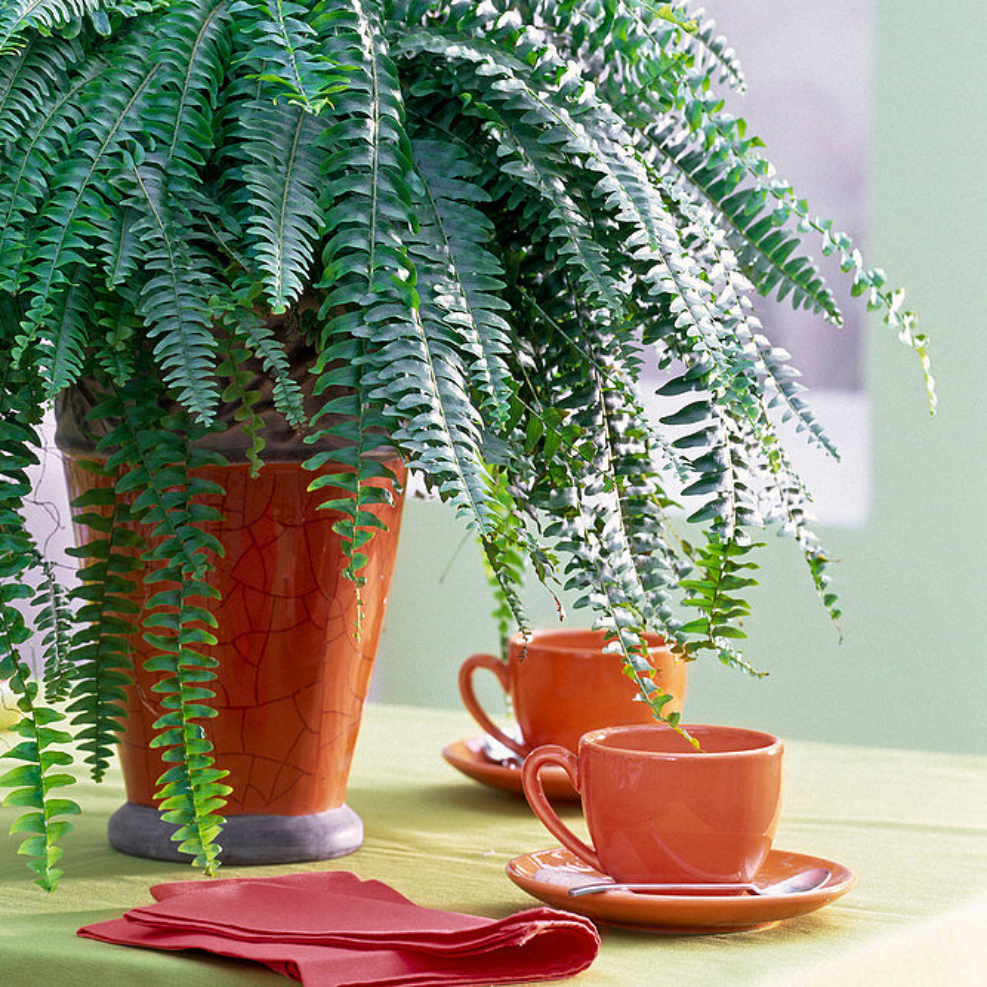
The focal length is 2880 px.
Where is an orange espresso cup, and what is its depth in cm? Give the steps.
Position in the image: (668, 802)
Edges: (527, 792), (777, 808)
Size in the image = √((777 - 527)² + (808 - 792)²) = 251 px
Physical size ≈ 10.5 cm
Distance = focal length × physical size / size in the image = 2880 × 10.5 / 251 = 120.5 cm
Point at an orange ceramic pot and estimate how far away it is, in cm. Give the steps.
Position in the image: (270, 668)
Edges: (240, 863), (299, 463)
Size in the image = √((299 - 240)² + (863 - 463)²) = 404 px
Physical size ≈ 18.6 cm
Distance = focal length × physical size / size in the image = 2880 × 18.6 / 404 = 132.6 cm
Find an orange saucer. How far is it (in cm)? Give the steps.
Position in the image: (676, 906)
Edges: (511, 876), (853, 887)
Size in the image = √((853 - 511)² + (887 - 876)²) = 342 px
Physical size ≈ 14.1 cm
Distance = focal length × physical size / size in the image = 2880 × 14.1 / 342 = 118.7 cm
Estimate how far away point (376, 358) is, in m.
1.19
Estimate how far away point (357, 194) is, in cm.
122.1
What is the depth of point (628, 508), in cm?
129.6
